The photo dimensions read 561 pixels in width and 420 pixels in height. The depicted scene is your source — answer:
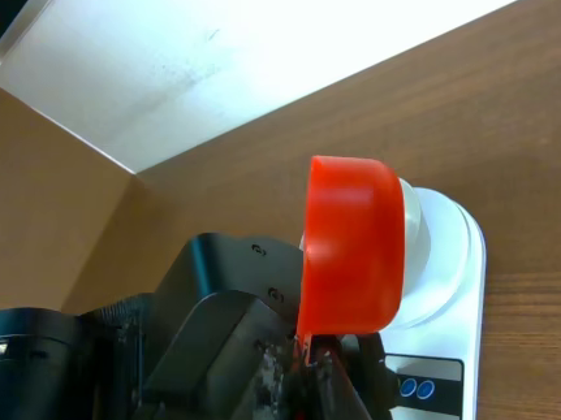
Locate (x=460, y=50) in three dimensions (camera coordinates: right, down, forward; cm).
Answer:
(23.5, -20.9, 53.7)

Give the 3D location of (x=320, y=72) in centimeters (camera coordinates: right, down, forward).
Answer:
(6.8, -22.8, 69.8)

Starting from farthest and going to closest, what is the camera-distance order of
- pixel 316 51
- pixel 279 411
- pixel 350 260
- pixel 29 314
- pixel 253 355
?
pixel 316 51 → pixel 29 314 → pixel 253 355 → pixel 350 260 → pixel 279 411

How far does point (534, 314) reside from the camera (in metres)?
0.305

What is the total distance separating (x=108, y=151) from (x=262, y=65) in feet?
1.752

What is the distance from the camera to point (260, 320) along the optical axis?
0.143 meters

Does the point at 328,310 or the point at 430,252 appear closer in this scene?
the point at 328,310

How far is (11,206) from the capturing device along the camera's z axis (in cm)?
91.8

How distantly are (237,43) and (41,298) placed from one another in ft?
2.192

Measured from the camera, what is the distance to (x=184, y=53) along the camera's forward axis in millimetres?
747

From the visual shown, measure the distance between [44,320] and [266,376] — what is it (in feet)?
0.452

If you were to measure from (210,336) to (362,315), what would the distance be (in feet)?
0.220

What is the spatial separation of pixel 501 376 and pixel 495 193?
169 millimetres

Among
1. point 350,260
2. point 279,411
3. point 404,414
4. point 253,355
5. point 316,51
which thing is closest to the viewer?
point 279,411

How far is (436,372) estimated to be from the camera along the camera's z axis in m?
0.310

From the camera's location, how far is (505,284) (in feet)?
1.089

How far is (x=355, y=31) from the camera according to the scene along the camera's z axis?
0.620 metres

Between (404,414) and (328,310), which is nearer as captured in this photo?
(328,310)

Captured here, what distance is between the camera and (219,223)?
2.284 ft

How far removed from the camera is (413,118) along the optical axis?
520mm

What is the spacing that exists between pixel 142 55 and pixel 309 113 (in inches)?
12.90

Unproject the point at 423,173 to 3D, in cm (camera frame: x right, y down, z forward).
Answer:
(15.9, -4.0, 45.9)

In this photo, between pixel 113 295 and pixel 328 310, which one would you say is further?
pixel 113 295
